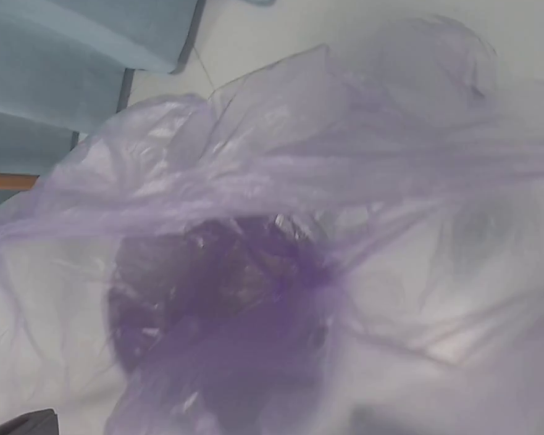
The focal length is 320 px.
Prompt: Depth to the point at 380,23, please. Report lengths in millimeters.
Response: 409 mm

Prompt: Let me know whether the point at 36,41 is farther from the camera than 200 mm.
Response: Yes

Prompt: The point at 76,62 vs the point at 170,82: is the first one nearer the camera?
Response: Yes

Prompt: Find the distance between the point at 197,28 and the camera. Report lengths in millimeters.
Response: 522 mm

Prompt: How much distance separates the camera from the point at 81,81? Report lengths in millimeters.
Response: 463 mm

